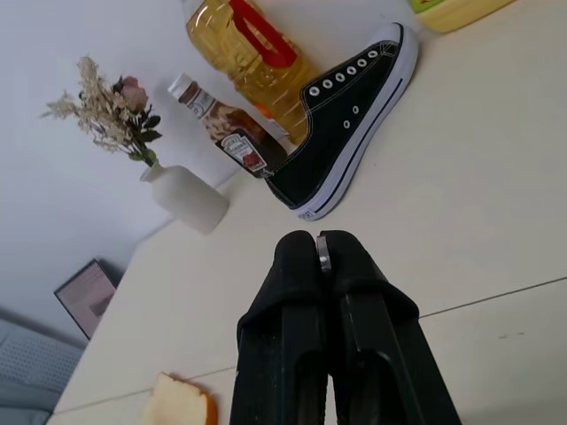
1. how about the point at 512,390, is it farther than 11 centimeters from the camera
yes
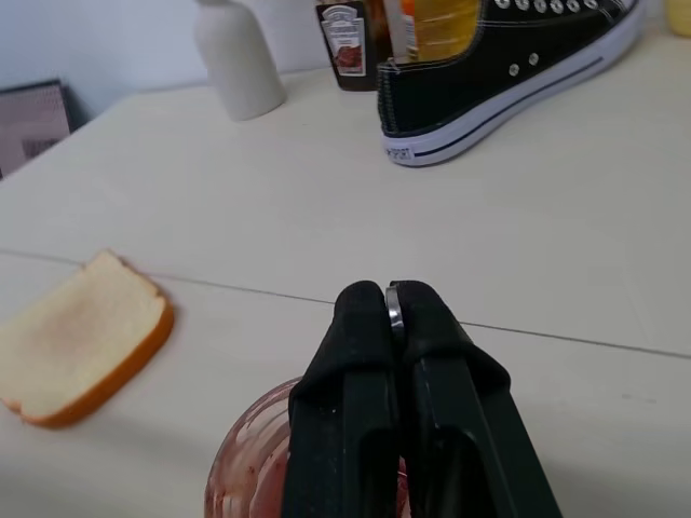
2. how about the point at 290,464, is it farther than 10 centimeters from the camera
no
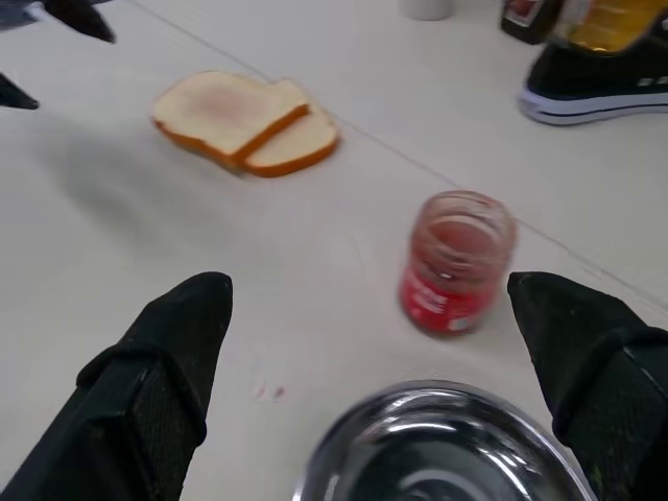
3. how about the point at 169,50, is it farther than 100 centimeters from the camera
no
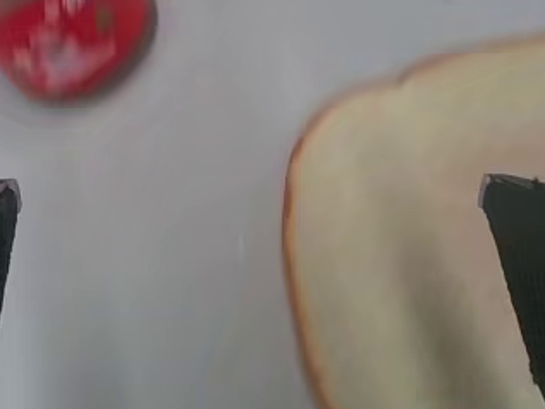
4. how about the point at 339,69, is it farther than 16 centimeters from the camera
yes
